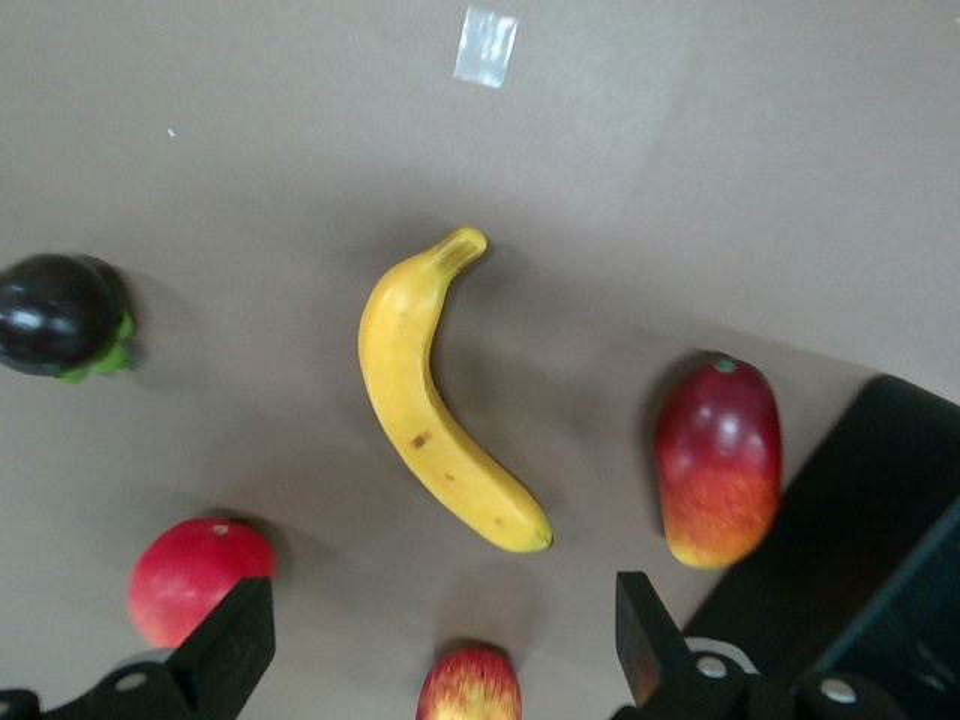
To move the dark mangosteen toward the frame edge it is already nearest, should the wrist yaw left or right?
Right.
If a tool sweeps the dark mangosteen rightward in the camera image, does the dark mangosteen get closer to the apple?
Yes.
Using the usual image convention with the origin at the top-left corner, which has a greater row index: the apple or the banana?
The apple.
Sweeping upward from the bottom border of the picture, would the apple be reached before the dark mangosteen?
Yes.
